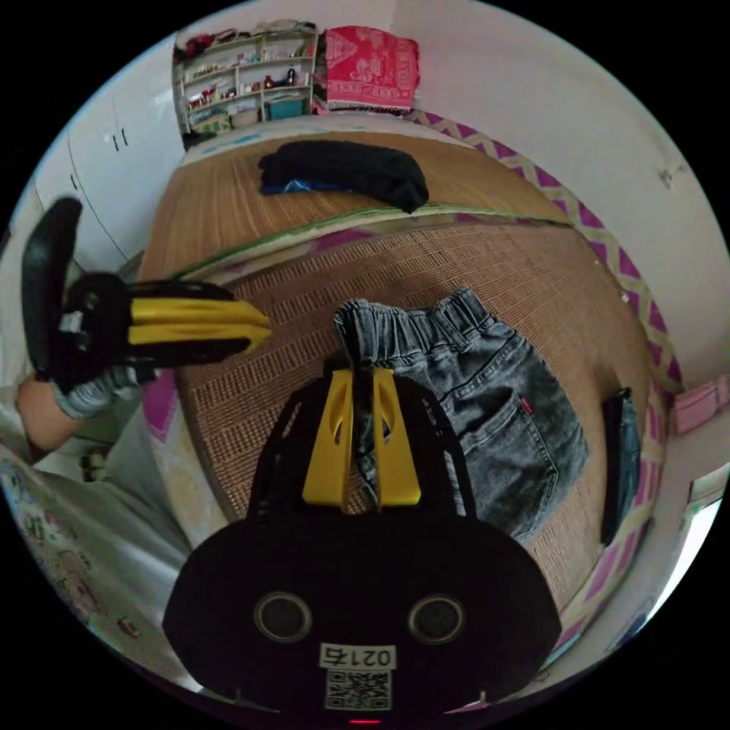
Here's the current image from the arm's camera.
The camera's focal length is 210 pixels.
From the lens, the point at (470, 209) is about 49.3 cm away.
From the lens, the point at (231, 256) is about 28.9 cm away.
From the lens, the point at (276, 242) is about 31.7 cm away.
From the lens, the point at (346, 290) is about 31.1 cm away.
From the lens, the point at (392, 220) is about 40.0 cm away.
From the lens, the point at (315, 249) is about 33.3 cm away.
